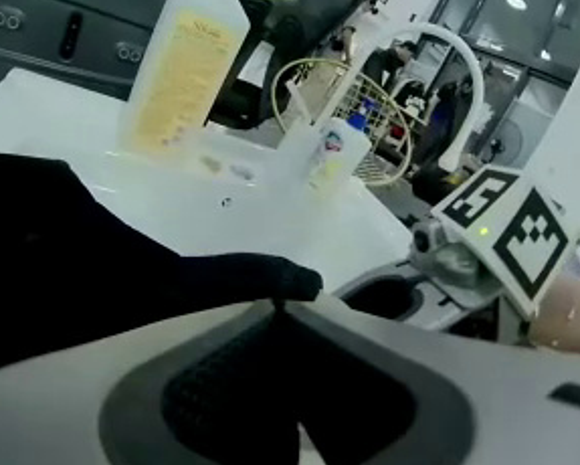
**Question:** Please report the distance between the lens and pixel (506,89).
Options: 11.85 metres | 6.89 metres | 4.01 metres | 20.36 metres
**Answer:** 4.01 metres

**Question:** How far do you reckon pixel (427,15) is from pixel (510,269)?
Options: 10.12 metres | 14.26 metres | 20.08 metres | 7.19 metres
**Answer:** 7.19 metres

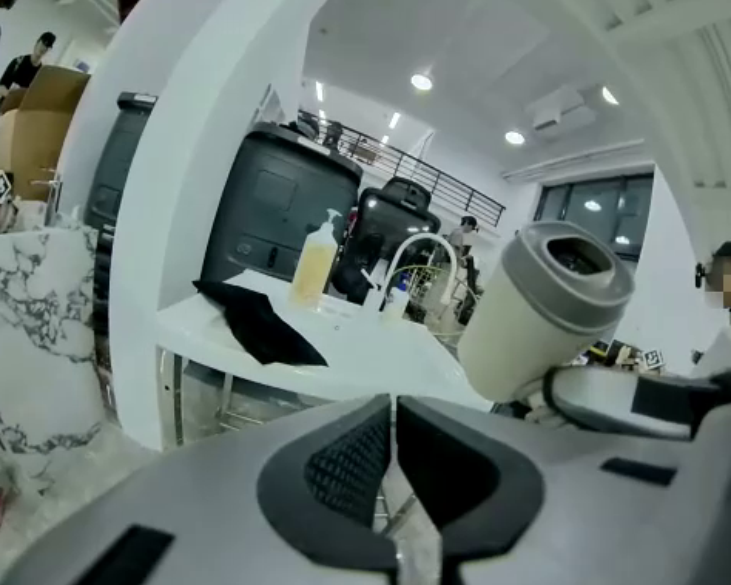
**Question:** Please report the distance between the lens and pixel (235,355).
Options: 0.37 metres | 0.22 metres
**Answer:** 0.37 metres

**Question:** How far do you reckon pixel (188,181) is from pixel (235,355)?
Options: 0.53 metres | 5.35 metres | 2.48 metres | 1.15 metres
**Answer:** 0.53 metres

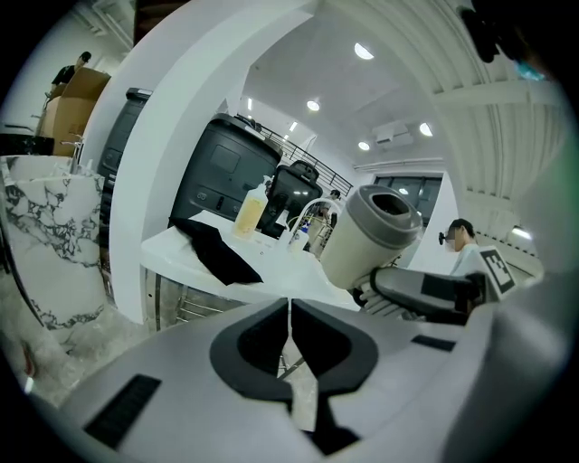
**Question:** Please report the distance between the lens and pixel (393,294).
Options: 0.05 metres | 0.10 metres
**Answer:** 0.10 metres

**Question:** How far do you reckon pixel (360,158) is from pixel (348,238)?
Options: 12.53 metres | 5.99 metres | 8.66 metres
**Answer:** 8.66 metres

